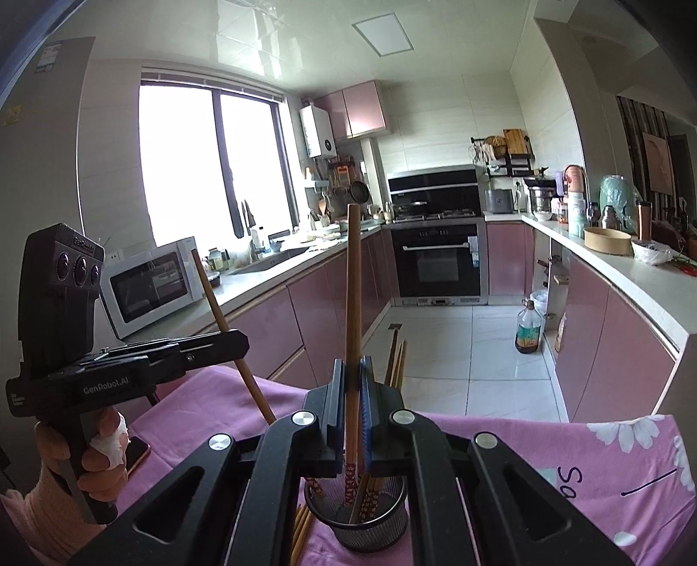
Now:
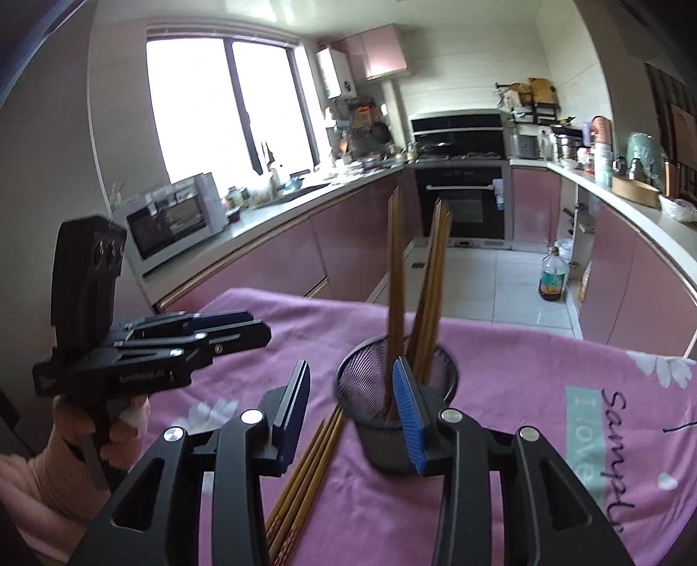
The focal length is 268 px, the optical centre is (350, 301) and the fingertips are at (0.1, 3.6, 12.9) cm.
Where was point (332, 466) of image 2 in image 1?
[309, 543]
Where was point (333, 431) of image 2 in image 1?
[306, 519]
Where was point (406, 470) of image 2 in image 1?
[375, 548]
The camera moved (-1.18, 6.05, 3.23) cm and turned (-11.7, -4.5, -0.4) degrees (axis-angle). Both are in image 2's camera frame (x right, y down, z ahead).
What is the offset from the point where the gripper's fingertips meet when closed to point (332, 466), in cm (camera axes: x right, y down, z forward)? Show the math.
Match in image 1: (309, 543)
Lens distortion: too large to triangulate
Depth ≈ 21.5 cm
Right of the camera ≈ -1.6 cm
Down from the camera ≈ 15.5 cm
Offset = (right, down, depth) - fingertips = (-1.6, 15.5, 21.5) - (0.1, 3.6, 12.9) = (-1.7, 11.9, 8.6) cm
Would the fingertips close on that exact spot? no
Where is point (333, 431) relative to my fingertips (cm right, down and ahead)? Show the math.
Match in image 1: (306, 519)
Lens distortion: too large to triangulate
Depth ≈ 24.8 cm
Right of the camera ≈ -1.7 cm
Down from the camera ≈ 13.2 cm
Offset = (right, down, depth) - fingertips = (-1.7, 13.2, 24.8) - (0.1, 3.6, 12.9) = (-1.8, 9.6, 11.9) cm
Would the fingertips close on that exact spot? no
